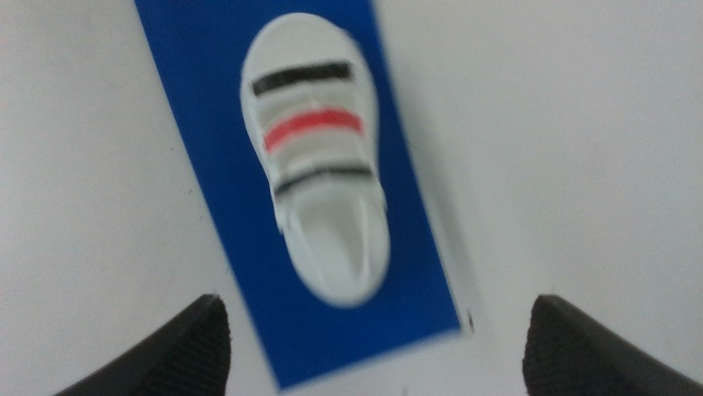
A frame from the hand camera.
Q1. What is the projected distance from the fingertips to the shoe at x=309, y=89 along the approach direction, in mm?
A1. 88

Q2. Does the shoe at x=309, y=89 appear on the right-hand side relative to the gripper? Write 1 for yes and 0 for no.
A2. 0

